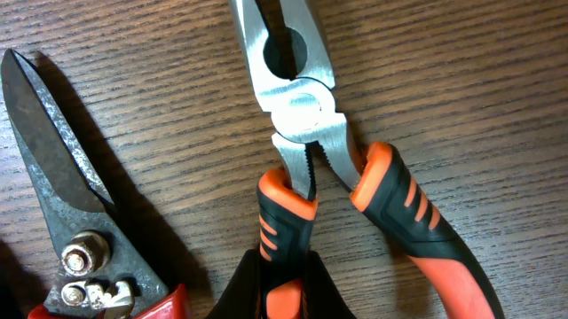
Estimate the extra distance from the camera to pixel 193,222 compared with pixel 385,183.
(A) 1.3 cm
(B) 0.7 cm
(C) 2.5 cm
(D) 0.4 cm
Answer: C
Pixel 325,195 is how far from the camera?
(A) 5.8 cm
(B) 14.8 cm
(C) 9.2 cm
Answer: C
Say the depth of pixel 279,210.
(A) 14.0 cm
(B) 7.3 cm
Answer: B
What's the camera depth reading for pixel 378,251?
(A) 2.8 cm
(B) 5.2 cm
(C) 9.7 cm
Answer: C
What's the distance from my viewpoint to pixel 532,52?
(A) 4.1 cm
(B) 8.4 cm
Answer: B
depth of pixel 556,179
(A) 3.0 cm
(B) 9.3 cm
(C) 5.3 cm
(D) 16.2 cm
Answer: B
